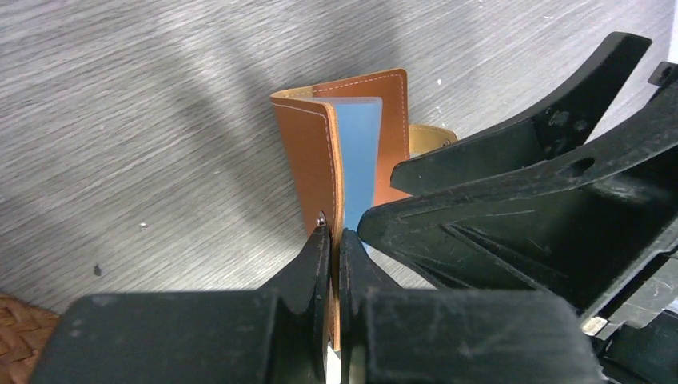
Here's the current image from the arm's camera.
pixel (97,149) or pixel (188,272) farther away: pixel (188,272)
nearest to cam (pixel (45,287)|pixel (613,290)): pixel (613,290)
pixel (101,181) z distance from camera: 6 inches
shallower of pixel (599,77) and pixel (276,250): pixel (599,77)
